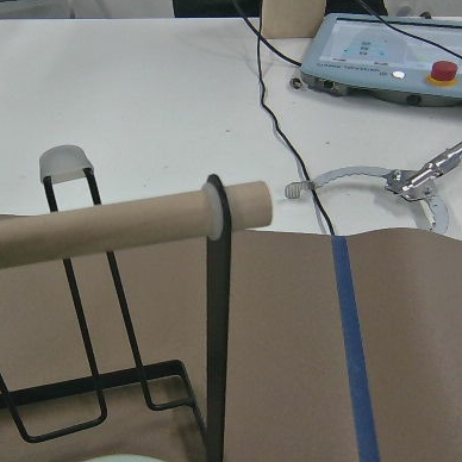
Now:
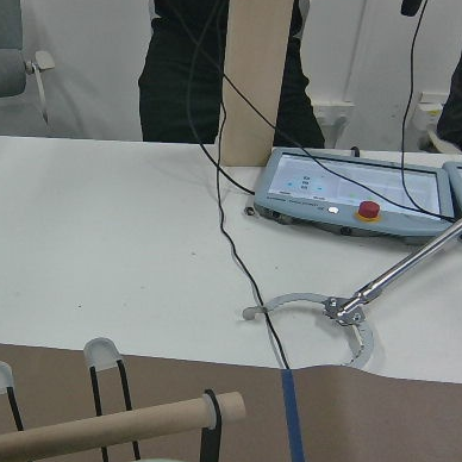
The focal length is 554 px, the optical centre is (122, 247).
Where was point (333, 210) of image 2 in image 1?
[399, 74]
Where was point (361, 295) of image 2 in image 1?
[433, 166]
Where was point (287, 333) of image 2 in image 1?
[339, 212]
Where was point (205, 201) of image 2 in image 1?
[243, 76]
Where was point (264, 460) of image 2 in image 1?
[307, 339]
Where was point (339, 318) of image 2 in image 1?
[405, 193]
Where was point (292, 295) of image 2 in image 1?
[346, 170]
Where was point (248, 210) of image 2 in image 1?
[294, 82]
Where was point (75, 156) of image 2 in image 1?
[95, 36]
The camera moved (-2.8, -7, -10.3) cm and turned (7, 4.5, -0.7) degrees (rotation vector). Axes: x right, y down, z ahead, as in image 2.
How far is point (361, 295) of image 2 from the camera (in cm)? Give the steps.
Match in image 1: (433, 166)
Lens distortion: small
Without the rotation = (433, 166) rotated by (-7, -4.5, 0.7) degrees = (376, 239)
Shift in y = 239 - 295 = -56 px
Pixels from centre = 239 - 247 = -8 px
Depth = (focal length * move down - pixels from centre * move ahead) / shift = (554 * (-7) - (-8) * (-10.3)) / (-56) = (-3878 - 82.4) / (-56) = -3960.4 / (-56) = 70.7 cm
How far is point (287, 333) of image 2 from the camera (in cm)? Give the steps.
Match in image 1: (339, 212)
Lens distortion: small
Without the rotation = (339, 212) rotated by (-7, -4.5, 0.7) degrees = (290, 282)
Shift in y = 282 - 333 = -51 px
Pixels from centre = 282 - 247 = 35 px
Depth = (focal length * move down - pixels from centre * move ahead) / shift = (554 * (-7) - 35 * (-10.3)) / (-51) = (-3878 - (-360.5)) / (-51) = -3517.5 / (-51) = 69.0 cm
